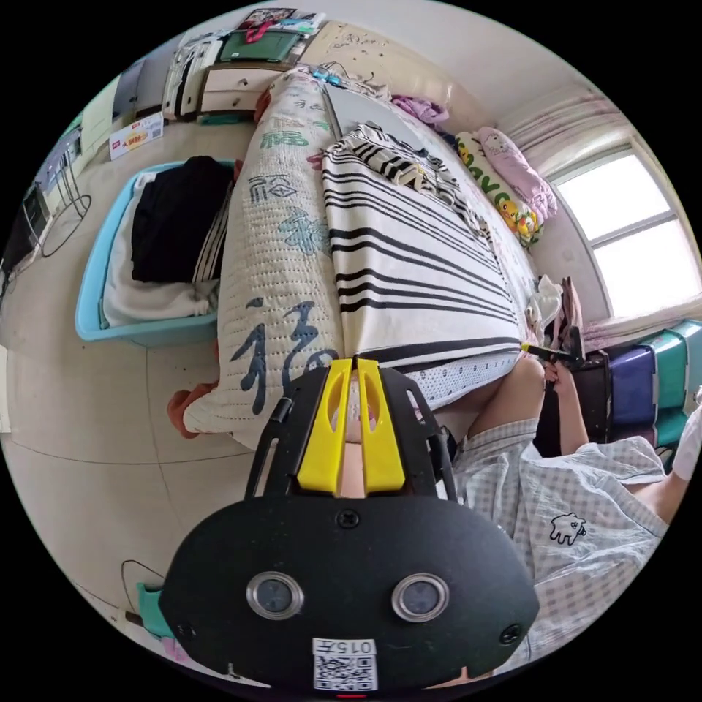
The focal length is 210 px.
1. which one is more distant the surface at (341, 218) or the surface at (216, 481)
The surface at (216, 481) is the farther one.
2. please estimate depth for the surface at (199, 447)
Roughly 46.4 cm.
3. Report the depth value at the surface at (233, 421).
Roughly 16.3 cm.
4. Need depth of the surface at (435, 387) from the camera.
Its depth is about 24.1 cm.
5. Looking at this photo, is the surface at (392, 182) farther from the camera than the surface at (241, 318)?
Yes.
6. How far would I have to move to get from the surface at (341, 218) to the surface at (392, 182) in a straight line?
Around 19.7 cm.
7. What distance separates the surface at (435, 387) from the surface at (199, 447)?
Somewhere around 63.5 cm.
